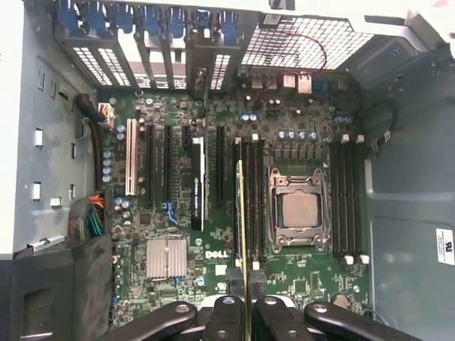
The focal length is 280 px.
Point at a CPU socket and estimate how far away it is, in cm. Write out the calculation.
Pixel: (297, 210)
Opposite edges: (298, 176), (298, 245)
Span in the image = 245 - 176 = 69 px
Actual span ≈ 8.3 cm
Distance from the camera = focal length × actual span / span in the image = 280 × 8.3 / 69 = 33.7 cm
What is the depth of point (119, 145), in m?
0.321
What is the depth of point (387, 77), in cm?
28.3
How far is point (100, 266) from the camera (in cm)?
25.6
